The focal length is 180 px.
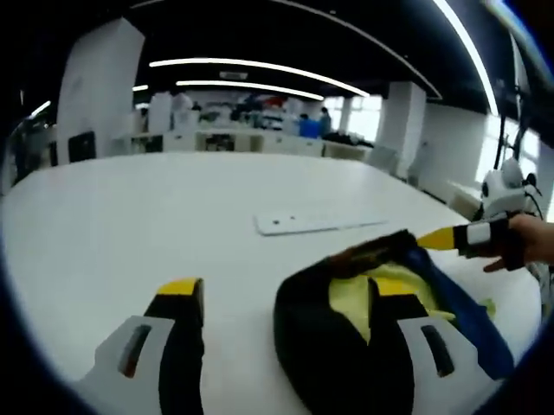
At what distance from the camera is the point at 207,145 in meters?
4.067

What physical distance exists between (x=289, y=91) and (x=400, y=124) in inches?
154.69

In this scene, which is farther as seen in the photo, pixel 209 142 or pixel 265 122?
pixel 265 122

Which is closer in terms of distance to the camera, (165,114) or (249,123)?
(165,114)

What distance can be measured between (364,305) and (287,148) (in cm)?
214.2

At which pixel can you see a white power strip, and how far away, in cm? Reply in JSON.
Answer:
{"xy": [316, 222], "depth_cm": 30.6}

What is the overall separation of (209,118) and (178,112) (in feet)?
11.501

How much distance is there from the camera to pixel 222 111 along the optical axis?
16.632 feet

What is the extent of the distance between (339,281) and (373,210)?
263 millimetres

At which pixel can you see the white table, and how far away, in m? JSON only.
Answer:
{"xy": [130, 217], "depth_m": 0.228}

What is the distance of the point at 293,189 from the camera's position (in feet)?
1.435

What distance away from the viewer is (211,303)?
0.142m

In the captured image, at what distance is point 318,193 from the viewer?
0.440 m

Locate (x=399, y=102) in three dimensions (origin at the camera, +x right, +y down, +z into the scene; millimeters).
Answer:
(2682, -2356, 3195)

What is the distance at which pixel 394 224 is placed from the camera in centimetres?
33.8

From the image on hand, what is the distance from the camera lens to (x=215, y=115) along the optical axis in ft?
16.002

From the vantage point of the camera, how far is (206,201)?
1.059ft

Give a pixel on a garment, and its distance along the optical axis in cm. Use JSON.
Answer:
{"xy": [334, 333], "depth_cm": 10.5}

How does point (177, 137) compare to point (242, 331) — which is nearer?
point (242, 331)

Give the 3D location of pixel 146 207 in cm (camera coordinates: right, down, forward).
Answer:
(-25.2, 0.7, 26.8)
